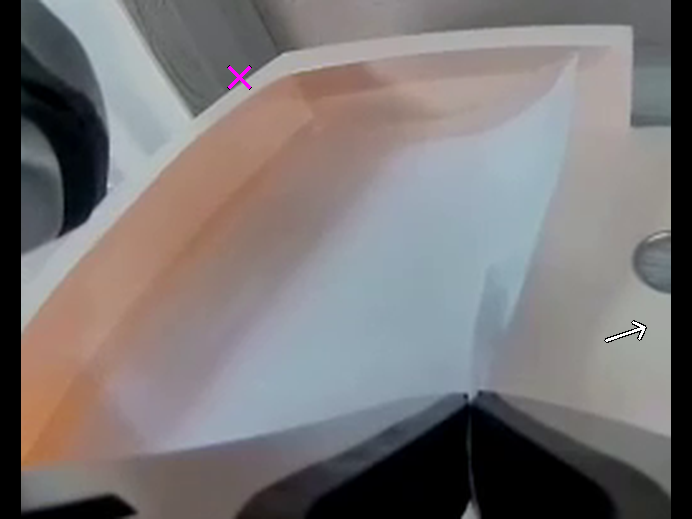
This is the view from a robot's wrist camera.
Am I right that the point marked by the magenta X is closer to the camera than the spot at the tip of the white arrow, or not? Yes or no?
No
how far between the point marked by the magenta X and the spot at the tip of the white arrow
I'd say 44.7 cm.
